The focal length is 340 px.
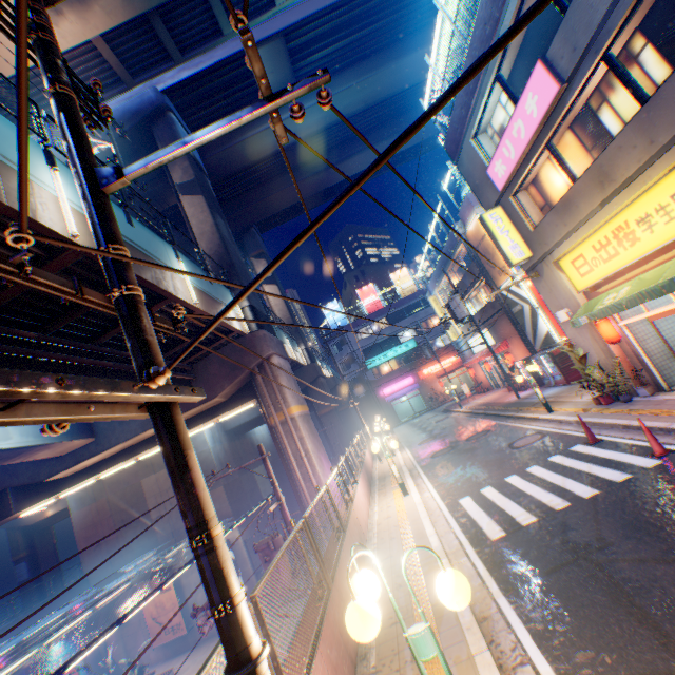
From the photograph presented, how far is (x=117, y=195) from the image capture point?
1038cm

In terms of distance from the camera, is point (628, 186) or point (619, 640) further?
point (628, 186)

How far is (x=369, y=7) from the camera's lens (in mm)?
21672

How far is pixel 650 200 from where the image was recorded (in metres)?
8.25

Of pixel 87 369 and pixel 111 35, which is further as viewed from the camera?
pixel 111 35

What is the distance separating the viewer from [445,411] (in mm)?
35156

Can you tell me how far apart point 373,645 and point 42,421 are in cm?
632

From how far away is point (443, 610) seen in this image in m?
5.58

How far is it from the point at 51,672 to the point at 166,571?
7098mm

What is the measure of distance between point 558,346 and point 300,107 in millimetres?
20488

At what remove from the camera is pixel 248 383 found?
17812mm

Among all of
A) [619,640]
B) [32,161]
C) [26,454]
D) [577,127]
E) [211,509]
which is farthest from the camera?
[26,454]

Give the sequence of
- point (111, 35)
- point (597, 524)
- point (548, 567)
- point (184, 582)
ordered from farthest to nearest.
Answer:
point (184, 582)
point (111, 35)
point (597, 524)
point (548, 567)

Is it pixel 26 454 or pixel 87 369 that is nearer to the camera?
pixel 87 369

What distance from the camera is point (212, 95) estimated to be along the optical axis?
22359mm

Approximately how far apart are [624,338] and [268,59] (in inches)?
976

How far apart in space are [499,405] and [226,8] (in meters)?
27.7

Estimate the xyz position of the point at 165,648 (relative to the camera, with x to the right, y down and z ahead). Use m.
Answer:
(-12.21, 21.99, 23.89)

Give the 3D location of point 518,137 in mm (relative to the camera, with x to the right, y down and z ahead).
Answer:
(5887, -6505, 10984)

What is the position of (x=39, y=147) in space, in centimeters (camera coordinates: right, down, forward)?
(-672, -429, 761)

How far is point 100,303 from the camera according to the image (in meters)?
2.58

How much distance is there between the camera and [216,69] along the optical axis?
2112cm

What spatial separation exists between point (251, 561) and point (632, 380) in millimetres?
25586
